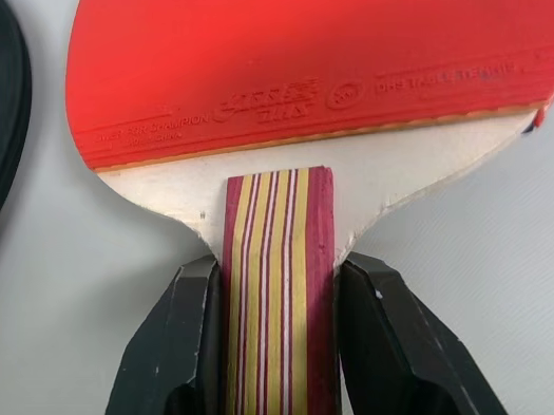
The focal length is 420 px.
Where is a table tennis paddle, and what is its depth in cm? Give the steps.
Position in the image: (212, 75)
Edge pixels: (78, 148), (500, 148)
Size in pixels = 500 − 78 = 422 px
Real size ≈ 10.4 cm
Depth = focal length × real size ÷ size in pixels = 420 × 10.4 ÷ 422 = 10.4 cm
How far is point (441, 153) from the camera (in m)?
0.089
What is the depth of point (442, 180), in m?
0.087
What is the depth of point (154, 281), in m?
0.121
